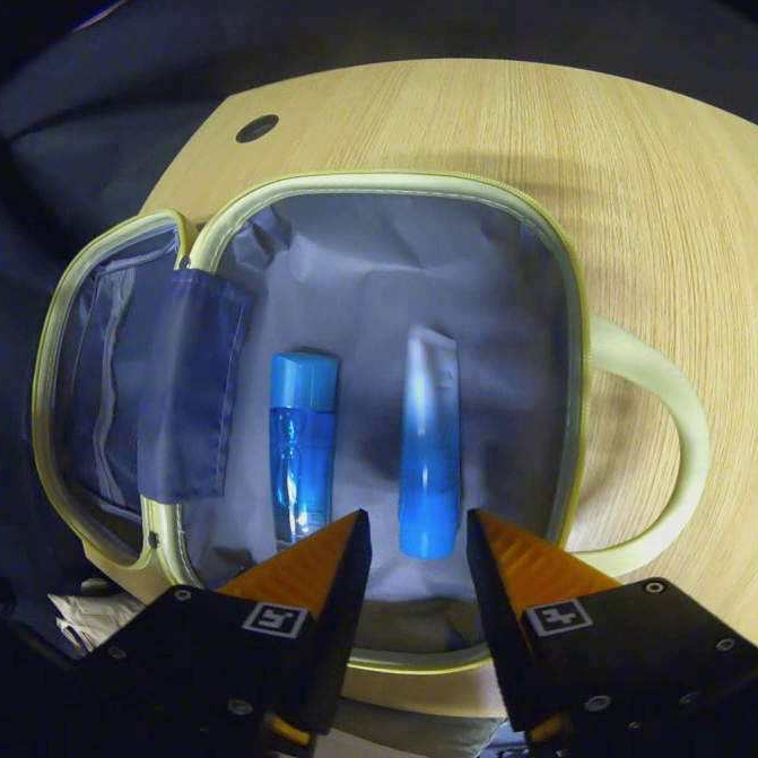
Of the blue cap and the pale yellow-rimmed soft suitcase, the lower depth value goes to the pale yellow-rimmed soft suitcase.
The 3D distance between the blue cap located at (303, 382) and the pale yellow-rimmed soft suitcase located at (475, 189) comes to 15.3 centimeters.
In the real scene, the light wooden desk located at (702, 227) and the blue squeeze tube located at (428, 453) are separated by 27.9 centimeters, point to point.
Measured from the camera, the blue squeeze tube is 17.7 centimeters away.
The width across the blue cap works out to 3.8 centimeters.
